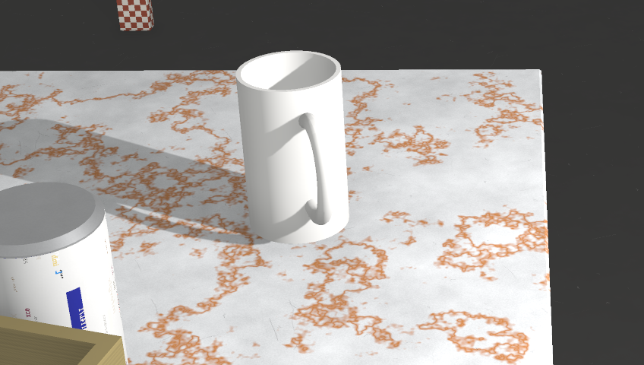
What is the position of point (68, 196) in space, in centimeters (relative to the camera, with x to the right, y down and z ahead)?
(-13.1, 0.7, 68.3)

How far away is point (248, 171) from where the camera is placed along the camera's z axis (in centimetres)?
84.0

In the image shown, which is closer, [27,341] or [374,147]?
[27,341]

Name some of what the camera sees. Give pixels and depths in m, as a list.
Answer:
- mug (294, 145): 0.812 m

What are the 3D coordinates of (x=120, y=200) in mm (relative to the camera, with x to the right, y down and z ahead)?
(-139, 12, 912)

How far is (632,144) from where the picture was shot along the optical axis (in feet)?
7.61

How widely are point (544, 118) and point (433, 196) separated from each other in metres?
1.59

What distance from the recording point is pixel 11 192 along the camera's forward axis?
0.69m

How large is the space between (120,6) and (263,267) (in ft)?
7.21

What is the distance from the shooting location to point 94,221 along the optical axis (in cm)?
66.2

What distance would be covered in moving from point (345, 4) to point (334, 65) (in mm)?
2231

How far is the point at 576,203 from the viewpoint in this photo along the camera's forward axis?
2.14 metres

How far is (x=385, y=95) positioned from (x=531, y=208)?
214mm

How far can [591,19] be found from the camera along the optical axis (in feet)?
9.39

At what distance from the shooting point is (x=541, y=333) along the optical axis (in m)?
0.74

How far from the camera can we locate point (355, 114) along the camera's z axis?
1014 mm

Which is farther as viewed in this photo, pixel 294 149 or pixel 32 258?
pixel 294 149

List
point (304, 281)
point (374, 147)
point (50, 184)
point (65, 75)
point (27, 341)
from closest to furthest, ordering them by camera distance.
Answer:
point (27, 341), point (50, 184), point (304, 281), point (374, 147), point (65, 75)
